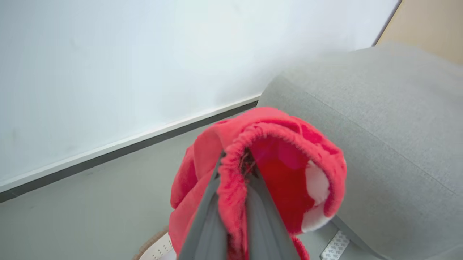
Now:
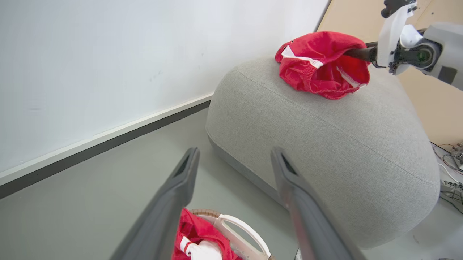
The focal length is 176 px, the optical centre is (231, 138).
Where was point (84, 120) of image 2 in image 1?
[161, 111]
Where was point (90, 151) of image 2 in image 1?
[163, 135]
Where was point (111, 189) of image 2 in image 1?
[175, 165]
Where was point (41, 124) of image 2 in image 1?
[135, 112]
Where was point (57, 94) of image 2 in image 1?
[146, 92]
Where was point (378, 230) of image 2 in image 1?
[408, 244]
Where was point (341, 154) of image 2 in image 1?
[374, 161]
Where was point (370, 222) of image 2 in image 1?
[400, 234]
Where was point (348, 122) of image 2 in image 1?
[387, 130]
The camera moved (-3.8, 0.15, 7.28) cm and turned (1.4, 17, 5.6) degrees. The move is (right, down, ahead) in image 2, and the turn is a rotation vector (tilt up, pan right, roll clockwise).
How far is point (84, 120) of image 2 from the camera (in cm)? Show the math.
In image 1: (161, 111)
Lens distortion: too large to triangulate
Depth by eye ≈ 43.9 cm
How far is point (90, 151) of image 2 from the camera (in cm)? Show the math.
In image 1: (163, 135)
Lens distortion: small
With the camera's turn undone = (163, 135) rotated by (-1.4, -17, -5.6) degrees = (93, 150)
Parallax in x = 93 − 90 = 3 px, too small to triangulate
Depth by eye ≈ 49.6 cm
